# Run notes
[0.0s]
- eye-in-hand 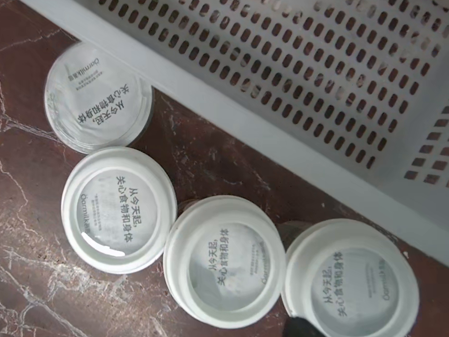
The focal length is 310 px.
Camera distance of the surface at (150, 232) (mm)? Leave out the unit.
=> 182
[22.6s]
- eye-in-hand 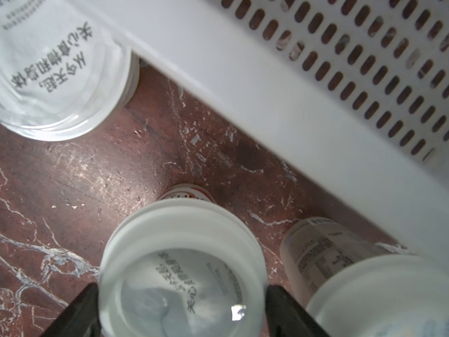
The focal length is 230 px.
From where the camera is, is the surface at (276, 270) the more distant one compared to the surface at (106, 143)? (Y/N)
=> Y
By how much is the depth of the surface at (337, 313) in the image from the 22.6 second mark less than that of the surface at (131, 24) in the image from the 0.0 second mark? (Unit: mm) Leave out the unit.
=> 134
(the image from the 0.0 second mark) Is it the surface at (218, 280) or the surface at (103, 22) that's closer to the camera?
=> surface at (103, 22)
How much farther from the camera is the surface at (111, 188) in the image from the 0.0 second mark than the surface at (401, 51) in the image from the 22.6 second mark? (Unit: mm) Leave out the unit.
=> 28
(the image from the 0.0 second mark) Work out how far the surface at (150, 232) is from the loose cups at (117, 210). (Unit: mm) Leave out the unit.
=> 24
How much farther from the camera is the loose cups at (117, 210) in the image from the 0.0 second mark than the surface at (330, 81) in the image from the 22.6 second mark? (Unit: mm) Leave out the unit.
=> 32
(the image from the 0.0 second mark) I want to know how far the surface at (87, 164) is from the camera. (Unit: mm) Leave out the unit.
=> 169
